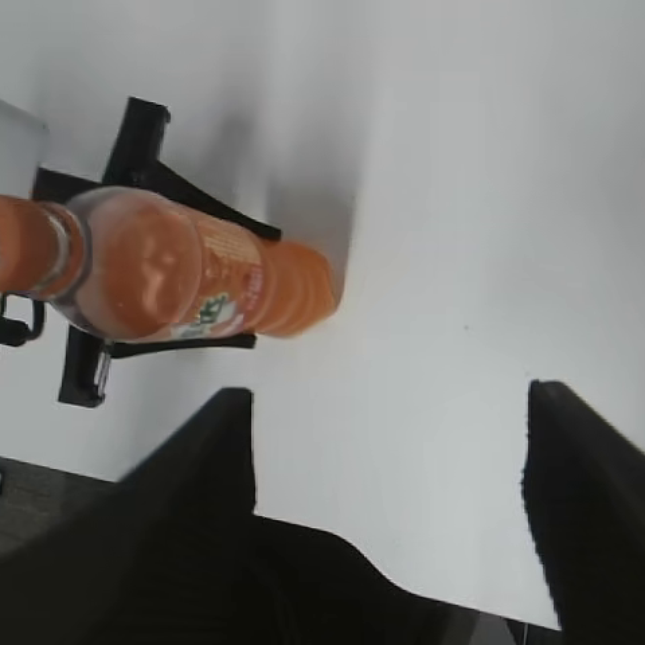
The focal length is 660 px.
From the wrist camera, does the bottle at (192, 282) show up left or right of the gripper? left
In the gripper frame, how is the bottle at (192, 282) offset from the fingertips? left: 7.5 cm, down: 2.9 cm and forward: 14.2 cm
